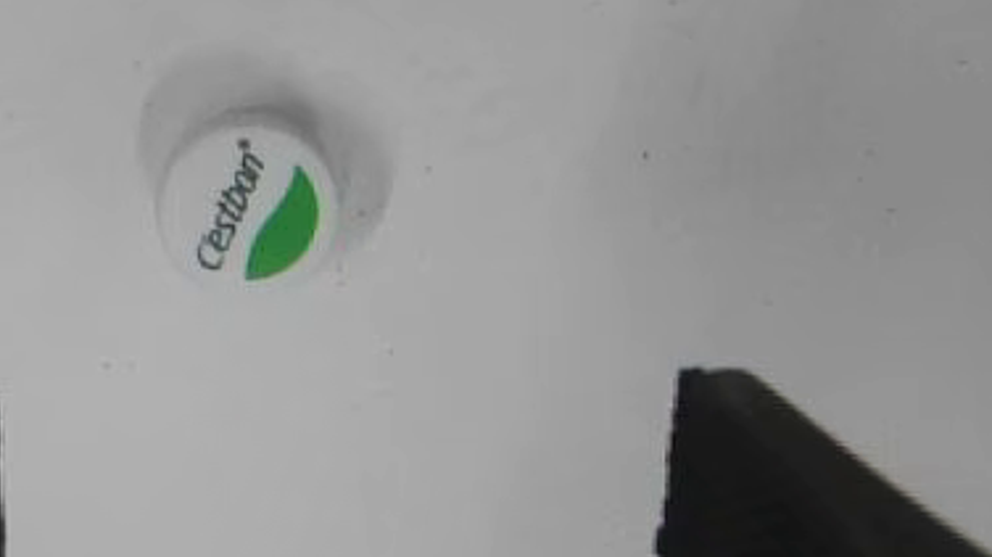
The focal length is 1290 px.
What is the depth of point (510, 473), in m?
0.239
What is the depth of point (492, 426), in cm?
23.7
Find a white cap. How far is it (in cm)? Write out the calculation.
Pixel: (249, 204)
Endpoints: (159, 200), (336, 200)
Span in pixels = 336 - 159 = 177 px
Physical span ≈ 2.9 cm
Distance from the camera = focal length · physical span / span in pixels = 1290 · 2.9 / 177 = 21.1 cm
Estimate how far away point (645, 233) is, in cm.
23.1
